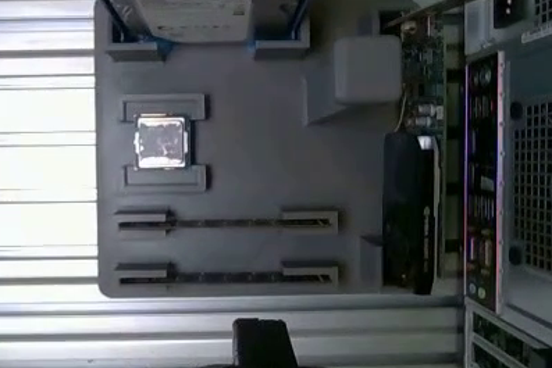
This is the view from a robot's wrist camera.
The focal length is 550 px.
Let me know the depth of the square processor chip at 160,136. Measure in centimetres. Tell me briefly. 35.7 cm from the camera.
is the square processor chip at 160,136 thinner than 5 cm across yes
